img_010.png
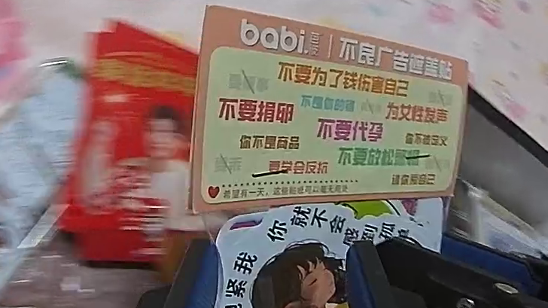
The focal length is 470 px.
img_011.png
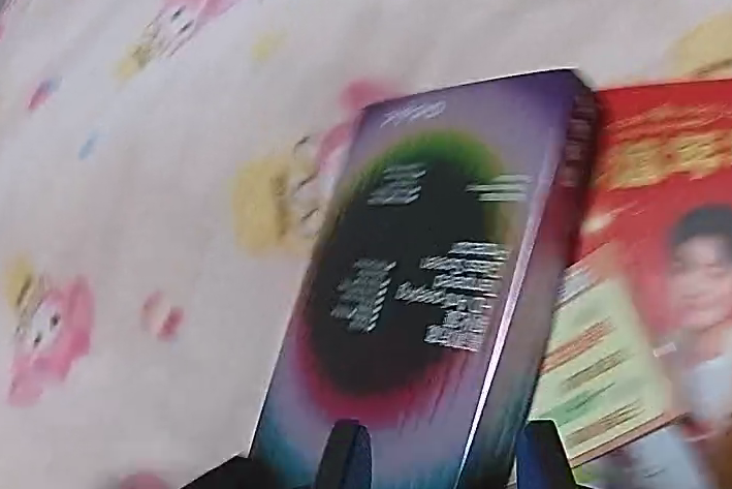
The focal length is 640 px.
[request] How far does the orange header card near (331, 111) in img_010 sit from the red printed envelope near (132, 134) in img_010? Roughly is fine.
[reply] 159 millimetres
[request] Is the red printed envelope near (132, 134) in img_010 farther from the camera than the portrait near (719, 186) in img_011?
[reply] yes
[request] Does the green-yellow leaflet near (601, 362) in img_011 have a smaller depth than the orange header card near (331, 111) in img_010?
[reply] no
